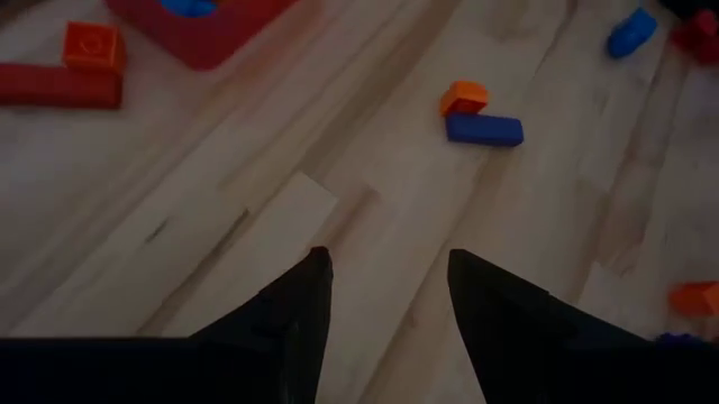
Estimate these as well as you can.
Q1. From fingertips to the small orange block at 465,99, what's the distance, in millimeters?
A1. approximately 258 millimeters

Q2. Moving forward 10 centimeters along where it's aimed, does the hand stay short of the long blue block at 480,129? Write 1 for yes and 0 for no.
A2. 1

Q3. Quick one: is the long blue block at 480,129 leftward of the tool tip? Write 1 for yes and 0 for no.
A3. 0

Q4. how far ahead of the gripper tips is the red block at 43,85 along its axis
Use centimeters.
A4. approximately 16.3 centimeters

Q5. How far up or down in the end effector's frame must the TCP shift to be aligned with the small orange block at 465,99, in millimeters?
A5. up: 34 millimeters

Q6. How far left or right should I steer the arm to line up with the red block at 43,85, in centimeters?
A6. left: 23.0 centimeters

